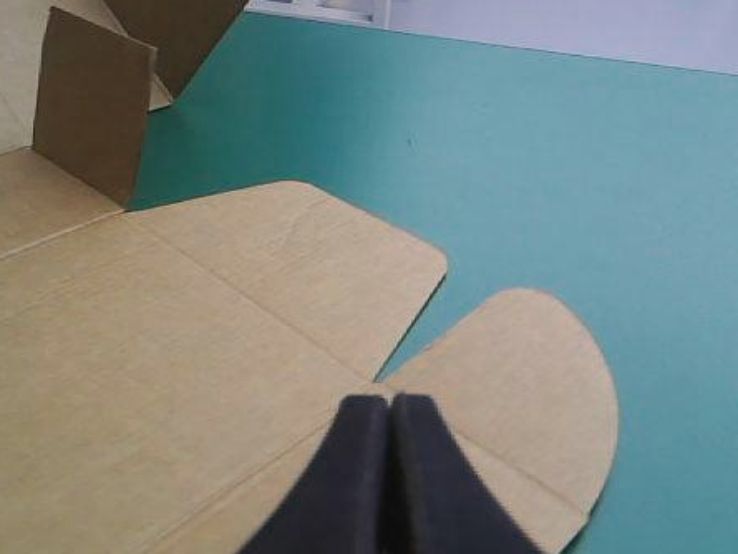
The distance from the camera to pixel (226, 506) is 29 cm.
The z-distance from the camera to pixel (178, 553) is 27 cm.
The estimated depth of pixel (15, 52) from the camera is 50 cm.
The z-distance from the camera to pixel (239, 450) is 31 cm.
